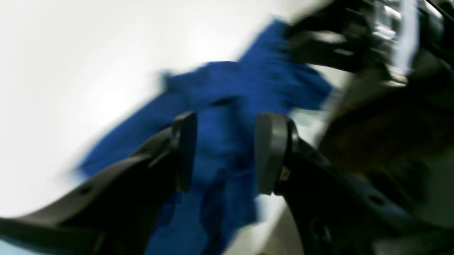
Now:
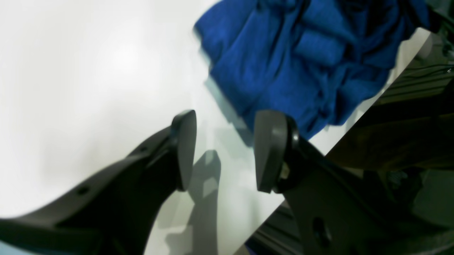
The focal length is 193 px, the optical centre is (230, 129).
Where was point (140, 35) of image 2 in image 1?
[65, 180]
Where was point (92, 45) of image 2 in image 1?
[21, 207]
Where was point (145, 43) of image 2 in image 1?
[71, 185]
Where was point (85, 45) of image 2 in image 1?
[15, 210]
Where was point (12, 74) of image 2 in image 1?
out of view
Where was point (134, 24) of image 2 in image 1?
[57, 173]
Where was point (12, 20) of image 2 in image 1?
out of view
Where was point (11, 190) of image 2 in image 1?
out of view
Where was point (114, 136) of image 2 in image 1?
out of view
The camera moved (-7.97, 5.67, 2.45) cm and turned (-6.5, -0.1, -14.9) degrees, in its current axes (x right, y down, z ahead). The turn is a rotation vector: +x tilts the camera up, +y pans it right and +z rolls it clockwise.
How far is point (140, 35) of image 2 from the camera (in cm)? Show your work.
Match in image 1: (65, 180)
Lens distortion: small
Without the rotation = (65, 180) rotated by (6.5, 0.1, 14.9) degrees = (63, 114)
Parallax in y = 114 - 35 = 79 px
Pixels from centre = 114 - 129 = -15 px
Depth = (focal length · move down - pixels from centre · move ahead) / parallax = (193 · 5.67 - (-15) · 2.45) / 79 = (1094.31 - (-36.75)) / 79 = 1131.06 / 79 = 14.3 cm
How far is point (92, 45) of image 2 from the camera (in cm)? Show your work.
Match in image 1: (21, 207)
Lens distortion: too large to triangulate
Estimated depth ≈ 12.7 cm
